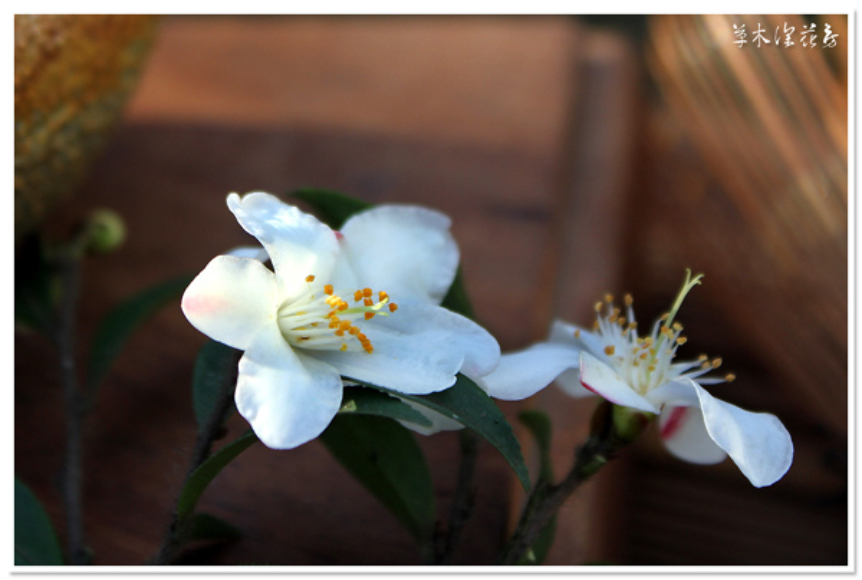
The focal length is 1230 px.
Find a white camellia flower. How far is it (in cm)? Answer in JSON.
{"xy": [335, 313], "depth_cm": 14.5}
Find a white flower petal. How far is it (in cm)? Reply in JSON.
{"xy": [404, 352], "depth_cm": 14.5}
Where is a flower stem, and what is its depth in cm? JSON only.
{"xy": [72, 412], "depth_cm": 18.6}
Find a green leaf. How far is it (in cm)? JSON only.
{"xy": [474, 418], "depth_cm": 14.0}
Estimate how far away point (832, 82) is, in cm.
23.0
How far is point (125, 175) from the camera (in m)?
0.249
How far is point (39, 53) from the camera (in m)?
0.173
